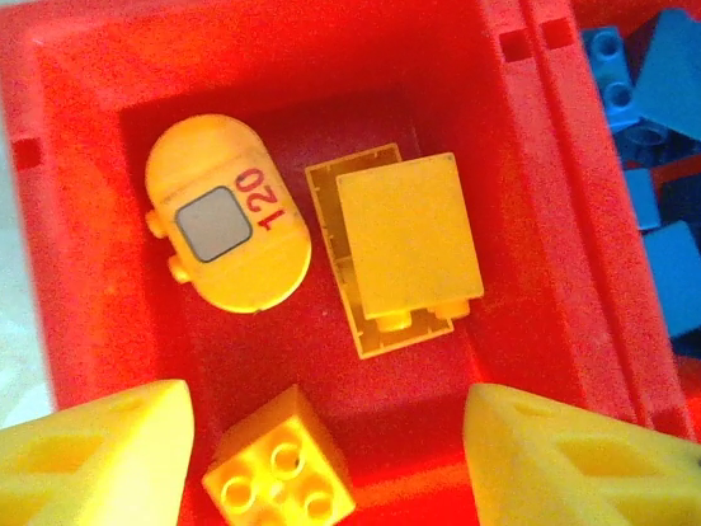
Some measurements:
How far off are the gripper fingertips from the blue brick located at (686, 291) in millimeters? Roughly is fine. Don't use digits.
one hundred twenty-seven millimetres
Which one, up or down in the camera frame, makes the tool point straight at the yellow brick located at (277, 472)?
down
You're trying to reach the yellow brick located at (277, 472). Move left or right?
left
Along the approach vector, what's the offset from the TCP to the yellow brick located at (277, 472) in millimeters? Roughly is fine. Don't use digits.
twenty-three millimetres
